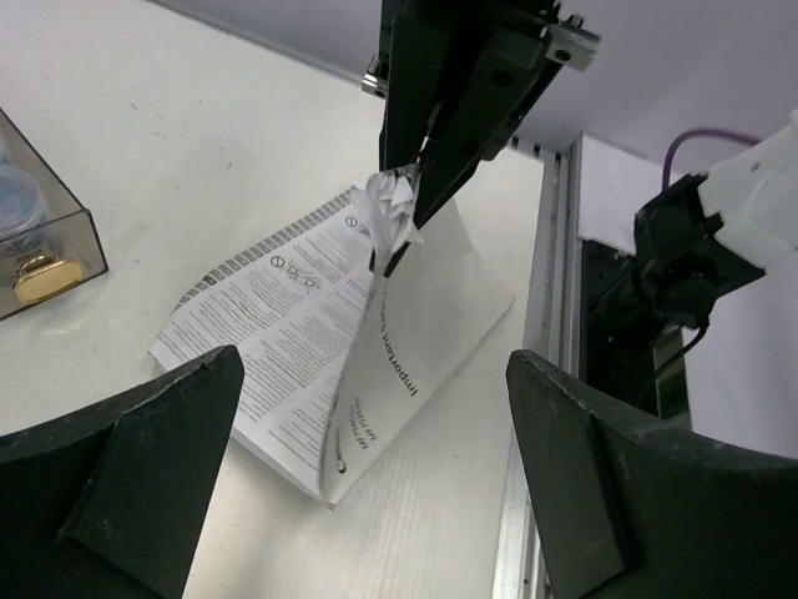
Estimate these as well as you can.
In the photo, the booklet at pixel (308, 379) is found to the left of the gripper.
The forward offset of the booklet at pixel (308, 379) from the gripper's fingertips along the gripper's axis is 0.099 metres.
